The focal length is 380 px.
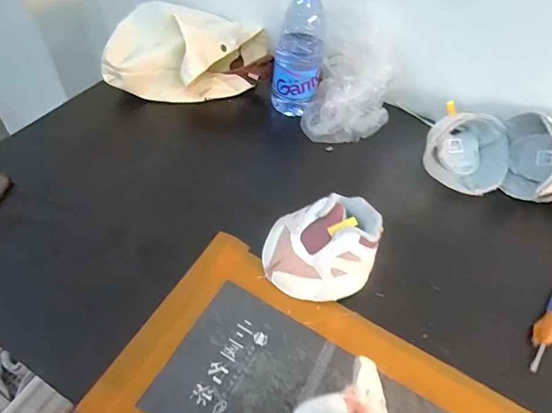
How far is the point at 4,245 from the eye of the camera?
0.45 metres

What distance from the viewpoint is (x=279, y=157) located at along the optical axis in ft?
2.35

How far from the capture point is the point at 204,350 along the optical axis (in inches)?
14.48

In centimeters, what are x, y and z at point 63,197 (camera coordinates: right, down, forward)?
(-28.4, -1.2, 49.7)

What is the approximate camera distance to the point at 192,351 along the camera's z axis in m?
0.37

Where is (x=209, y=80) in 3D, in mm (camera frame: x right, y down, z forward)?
(-105, -197, 582)

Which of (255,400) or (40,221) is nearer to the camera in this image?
(255,400)

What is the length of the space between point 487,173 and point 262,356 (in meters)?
0.41

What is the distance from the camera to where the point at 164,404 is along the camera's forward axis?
1.114 ft

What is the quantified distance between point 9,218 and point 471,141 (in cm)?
63.1

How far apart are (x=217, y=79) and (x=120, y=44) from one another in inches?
6.28

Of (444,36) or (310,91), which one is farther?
(444,36)

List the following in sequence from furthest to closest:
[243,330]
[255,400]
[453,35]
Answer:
[453,35], [243,330], [255,400]

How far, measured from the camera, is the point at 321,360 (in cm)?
37.1

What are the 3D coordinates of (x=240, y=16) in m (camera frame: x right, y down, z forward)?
(-0.108, -0.571, 1.118)

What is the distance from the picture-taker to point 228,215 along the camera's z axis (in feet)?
2.33

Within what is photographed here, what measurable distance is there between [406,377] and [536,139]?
0.40 meters

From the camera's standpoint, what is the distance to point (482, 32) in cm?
106.2

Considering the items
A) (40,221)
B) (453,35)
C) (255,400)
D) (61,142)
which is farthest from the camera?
(453,35)

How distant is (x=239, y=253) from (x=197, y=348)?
112mm

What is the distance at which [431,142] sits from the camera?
537mm

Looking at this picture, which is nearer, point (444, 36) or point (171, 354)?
point (171, 354)

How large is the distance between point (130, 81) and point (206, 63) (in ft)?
0.39
